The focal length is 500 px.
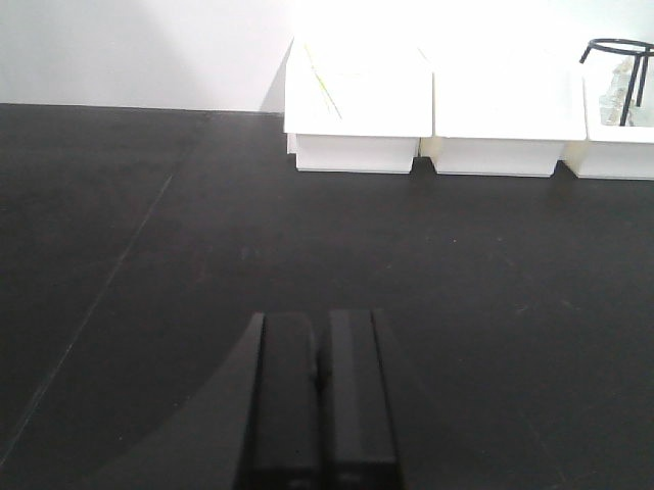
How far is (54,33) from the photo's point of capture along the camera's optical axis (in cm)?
70.8

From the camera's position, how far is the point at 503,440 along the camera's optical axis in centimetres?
28.0

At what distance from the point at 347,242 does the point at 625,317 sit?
0.218 m

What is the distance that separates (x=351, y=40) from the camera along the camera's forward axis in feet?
2.292

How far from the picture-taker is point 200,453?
2.62 inches

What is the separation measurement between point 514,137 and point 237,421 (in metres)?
0.515

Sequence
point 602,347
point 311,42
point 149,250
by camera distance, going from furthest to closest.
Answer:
1. point 311,42
2. point 149,250
3. point 602,347

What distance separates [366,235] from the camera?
0.456 meters

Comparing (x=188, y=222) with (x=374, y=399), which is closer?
(x=374, y=399)

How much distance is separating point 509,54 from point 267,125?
0.348 metres

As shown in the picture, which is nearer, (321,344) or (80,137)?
(321,344)

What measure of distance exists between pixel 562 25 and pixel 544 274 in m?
0.443

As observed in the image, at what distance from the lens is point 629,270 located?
429 millimetres

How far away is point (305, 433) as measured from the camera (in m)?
0.078

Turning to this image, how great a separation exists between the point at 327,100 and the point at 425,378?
1.241 ft

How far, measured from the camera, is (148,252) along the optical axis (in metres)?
0.423

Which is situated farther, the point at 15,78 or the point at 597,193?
the point at 15,78

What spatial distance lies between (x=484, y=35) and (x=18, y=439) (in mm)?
691

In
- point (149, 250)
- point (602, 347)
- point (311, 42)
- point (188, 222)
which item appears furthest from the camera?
point (311, 42)

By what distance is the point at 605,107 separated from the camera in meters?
0.606

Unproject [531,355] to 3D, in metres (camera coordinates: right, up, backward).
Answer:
(0.142, -0.089, -0.337)

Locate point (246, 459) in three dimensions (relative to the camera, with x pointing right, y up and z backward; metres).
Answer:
(-0.010, -0.032, -0.069)

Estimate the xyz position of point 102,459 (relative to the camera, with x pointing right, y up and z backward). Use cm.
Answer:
(-11.1, -12.3, -26.1)
